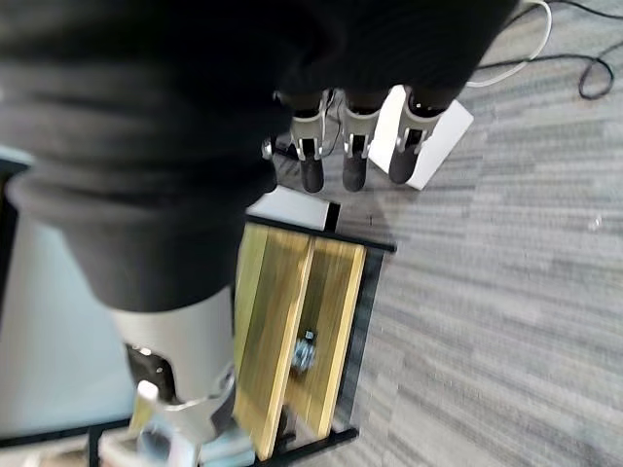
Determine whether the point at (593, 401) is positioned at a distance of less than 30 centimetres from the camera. No
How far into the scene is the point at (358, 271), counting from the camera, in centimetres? Maybe 82.9 centimetres.
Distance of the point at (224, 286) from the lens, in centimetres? Roughly 6.6 centimetres from the viewpoint.
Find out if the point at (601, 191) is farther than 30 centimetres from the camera Yes
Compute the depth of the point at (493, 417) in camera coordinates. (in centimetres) Close to 60.9 centimetres.
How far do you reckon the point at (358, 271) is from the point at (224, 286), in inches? The distance is about 31.0 inches.
